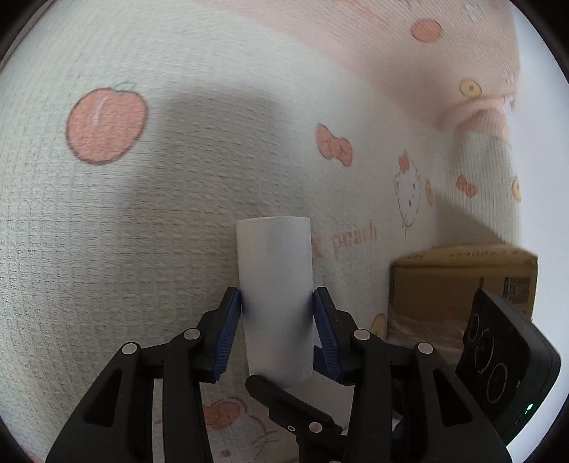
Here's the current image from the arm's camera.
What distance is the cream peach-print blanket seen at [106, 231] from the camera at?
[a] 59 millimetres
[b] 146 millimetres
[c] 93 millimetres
[c]
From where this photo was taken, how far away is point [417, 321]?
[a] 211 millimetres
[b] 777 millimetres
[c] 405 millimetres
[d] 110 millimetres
[a]
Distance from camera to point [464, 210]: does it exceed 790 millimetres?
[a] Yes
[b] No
[b]
